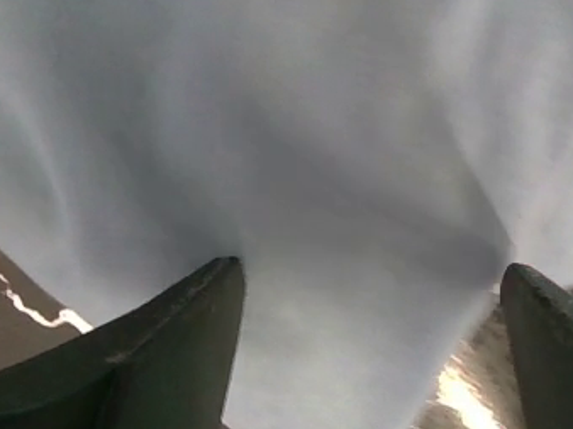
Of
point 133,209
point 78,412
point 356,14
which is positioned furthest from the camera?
point 133,209

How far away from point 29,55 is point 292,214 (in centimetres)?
6.6

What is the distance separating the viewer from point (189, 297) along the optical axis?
0.118 metres

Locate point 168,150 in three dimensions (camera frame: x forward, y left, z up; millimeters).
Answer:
(153, 26, 15)

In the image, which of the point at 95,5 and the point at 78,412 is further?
the point at 95,5

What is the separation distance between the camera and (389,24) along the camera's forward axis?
0.443 ft

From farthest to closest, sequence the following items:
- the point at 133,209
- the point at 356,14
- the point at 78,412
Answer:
the point at 133,209, the point at 356,14, the point at 78,412

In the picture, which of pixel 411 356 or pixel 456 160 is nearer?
pixel 456 160

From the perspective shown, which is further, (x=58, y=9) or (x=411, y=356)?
(x=411, y=356)

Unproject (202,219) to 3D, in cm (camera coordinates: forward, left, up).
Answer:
(16.3, 2.0, -0.1)

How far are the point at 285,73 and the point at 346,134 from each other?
0.76 inches

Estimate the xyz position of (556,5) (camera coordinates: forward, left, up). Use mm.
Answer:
(127, -55, 43)

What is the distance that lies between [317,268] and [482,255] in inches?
1.64

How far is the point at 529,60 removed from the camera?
0.437 ft

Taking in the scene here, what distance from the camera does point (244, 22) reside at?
13.7 centimetres

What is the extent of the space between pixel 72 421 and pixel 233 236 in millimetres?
96

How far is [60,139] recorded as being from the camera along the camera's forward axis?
15.2cm

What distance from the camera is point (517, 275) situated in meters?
0.131

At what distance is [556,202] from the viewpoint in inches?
6.27

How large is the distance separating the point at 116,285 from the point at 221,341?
50 mm

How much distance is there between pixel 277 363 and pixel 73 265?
58 mm

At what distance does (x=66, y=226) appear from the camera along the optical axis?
16.4cm

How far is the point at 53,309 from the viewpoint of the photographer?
0.215 meters
